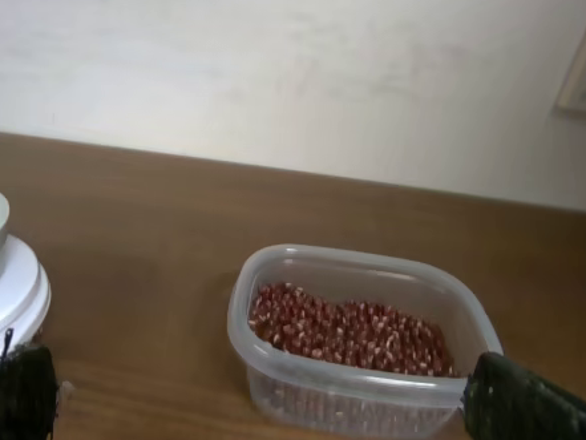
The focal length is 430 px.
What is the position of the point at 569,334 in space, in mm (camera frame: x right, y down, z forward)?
(245, 101, 396)

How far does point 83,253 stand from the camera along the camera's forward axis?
397mm

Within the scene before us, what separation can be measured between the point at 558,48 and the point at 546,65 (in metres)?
0.022

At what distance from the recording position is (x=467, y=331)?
0.284 m

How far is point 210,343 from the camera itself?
325mm

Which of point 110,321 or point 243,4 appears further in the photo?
point 243,4

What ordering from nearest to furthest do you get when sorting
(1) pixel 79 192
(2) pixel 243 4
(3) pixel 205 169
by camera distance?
1. (1) pixel 79 192
2. (2) pixel 243 4
3. (3) pixel 205 169

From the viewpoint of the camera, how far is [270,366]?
0.227m

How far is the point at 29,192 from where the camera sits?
47.8cm

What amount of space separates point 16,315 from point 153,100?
0.389 m

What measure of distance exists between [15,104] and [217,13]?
1.074 ft

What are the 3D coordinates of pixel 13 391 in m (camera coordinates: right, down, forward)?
(-0.052, 0.032, 0.077)

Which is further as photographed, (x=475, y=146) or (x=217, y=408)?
(x=475, y=146)

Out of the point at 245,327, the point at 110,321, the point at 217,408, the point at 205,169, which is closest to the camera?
the point at 245,327

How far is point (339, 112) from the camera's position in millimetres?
594

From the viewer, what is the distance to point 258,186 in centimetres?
57.5

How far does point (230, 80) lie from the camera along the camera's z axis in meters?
0.576

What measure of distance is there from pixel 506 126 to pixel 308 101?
0.886 ft

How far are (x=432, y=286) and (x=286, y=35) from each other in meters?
0.384

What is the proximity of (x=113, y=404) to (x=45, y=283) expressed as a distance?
115 millimetres

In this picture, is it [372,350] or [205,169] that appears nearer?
[372,350]

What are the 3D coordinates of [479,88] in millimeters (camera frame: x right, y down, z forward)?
(242, -172, 573)

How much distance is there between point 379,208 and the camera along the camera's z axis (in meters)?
0.567
